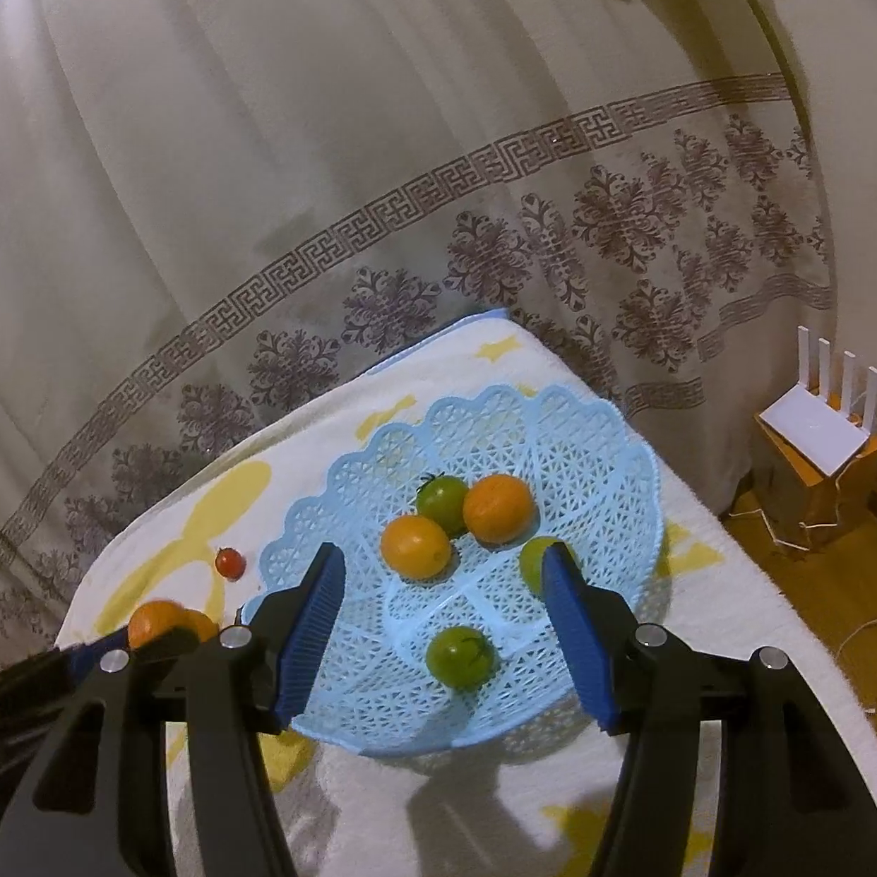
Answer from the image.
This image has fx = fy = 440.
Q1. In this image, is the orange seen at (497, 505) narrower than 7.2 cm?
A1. yes

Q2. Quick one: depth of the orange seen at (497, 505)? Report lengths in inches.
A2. 8.9 in

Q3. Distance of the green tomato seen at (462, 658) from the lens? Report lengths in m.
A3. 0.168 m

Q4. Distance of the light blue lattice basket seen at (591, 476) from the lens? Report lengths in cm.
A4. 21.5 cm

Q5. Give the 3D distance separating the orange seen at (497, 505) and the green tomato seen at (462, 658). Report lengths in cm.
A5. 8.4 cm

